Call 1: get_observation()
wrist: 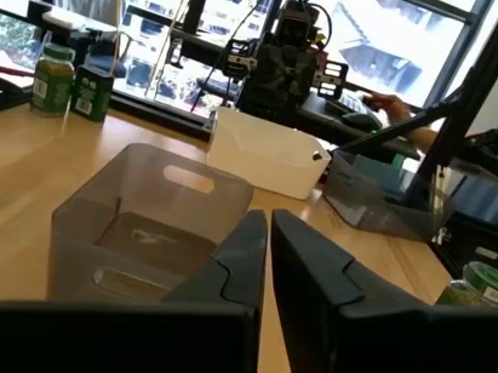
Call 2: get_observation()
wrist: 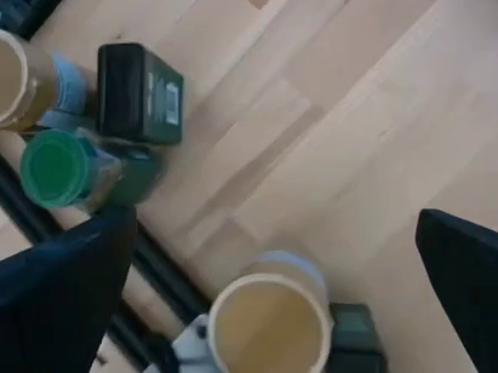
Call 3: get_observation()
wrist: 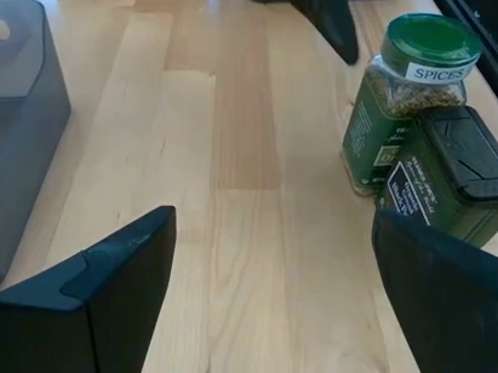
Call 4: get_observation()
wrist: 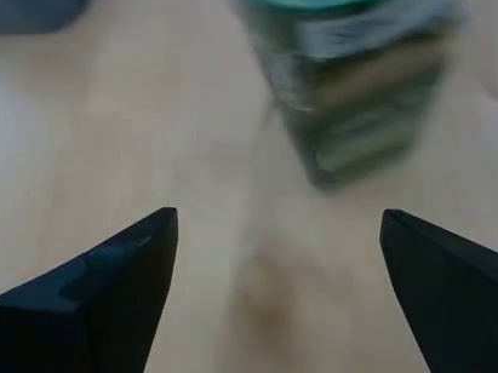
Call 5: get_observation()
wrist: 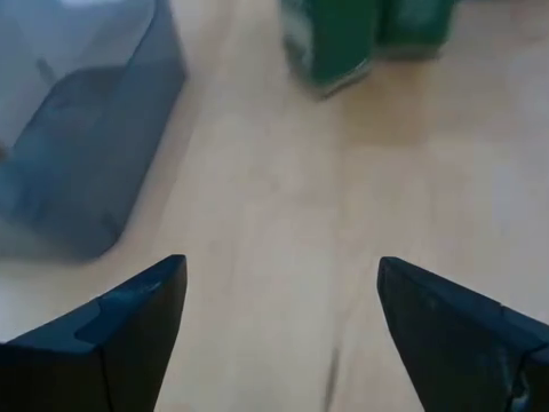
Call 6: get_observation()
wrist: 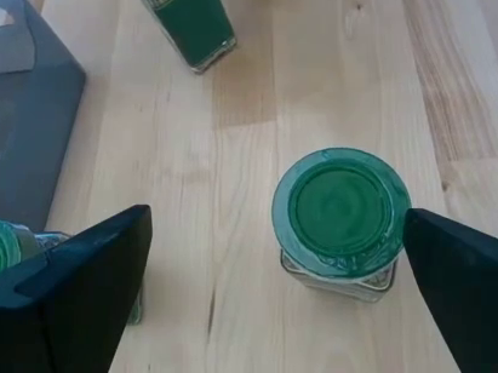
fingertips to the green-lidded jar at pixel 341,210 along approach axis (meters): 0.016
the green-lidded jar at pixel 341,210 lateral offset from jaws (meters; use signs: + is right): 0.025
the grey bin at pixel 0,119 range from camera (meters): 0.338
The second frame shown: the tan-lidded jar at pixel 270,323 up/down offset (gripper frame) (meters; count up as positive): -0.086
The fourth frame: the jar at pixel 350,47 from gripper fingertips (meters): 0.053
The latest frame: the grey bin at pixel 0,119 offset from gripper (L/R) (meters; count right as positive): -0.212
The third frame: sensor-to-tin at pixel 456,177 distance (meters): 0.171
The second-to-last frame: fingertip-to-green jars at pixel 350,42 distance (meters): 0.171
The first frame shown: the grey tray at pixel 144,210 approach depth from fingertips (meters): 0.300
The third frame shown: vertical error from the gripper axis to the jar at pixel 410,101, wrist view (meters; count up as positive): 0.016
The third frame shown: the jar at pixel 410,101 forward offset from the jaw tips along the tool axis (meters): 0.100
